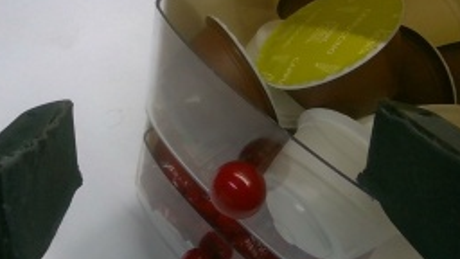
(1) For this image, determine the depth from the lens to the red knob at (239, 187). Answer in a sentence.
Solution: Relative to the camera, the red knob at (239, 187) sits at a depth of 118 millimetres.
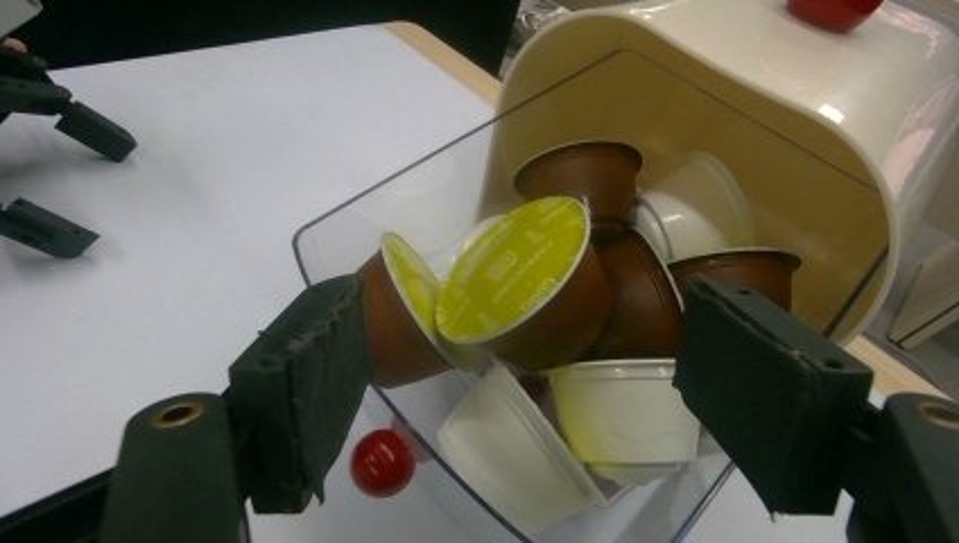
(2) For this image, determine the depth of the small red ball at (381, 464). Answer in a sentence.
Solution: Relative to the camera, the small red ball at (381, 464) sits at a depth of 127 millimetres.
